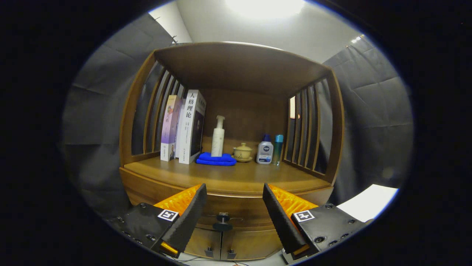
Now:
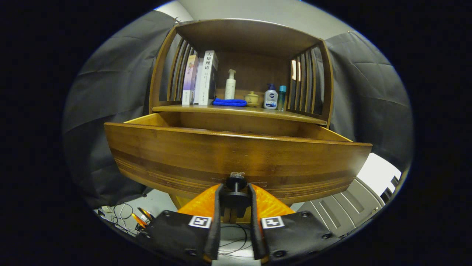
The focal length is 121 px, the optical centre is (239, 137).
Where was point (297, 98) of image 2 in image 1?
[296, 148]
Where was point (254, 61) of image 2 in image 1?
[247, 104]
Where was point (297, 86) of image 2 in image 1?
[297, 132]
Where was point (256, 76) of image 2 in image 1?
[249, 122]
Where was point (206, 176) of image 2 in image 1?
out of view
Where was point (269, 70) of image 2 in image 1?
[262, 113]
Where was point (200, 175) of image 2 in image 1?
out of view
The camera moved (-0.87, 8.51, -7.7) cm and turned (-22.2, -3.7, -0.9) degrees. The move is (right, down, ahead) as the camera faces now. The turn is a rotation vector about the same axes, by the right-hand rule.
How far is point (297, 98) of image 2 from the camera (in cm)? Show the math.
Same point in image 1: (296, 148)
Lens distortion: too large to triangulate
Estimated depth ≈ 48.9 cm
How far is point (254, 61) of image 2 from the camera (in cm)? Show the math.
Same point in image 1: (247, 104)
Lens distortion: too large to triangulate
Estimated depth ≈ 52.1 cm
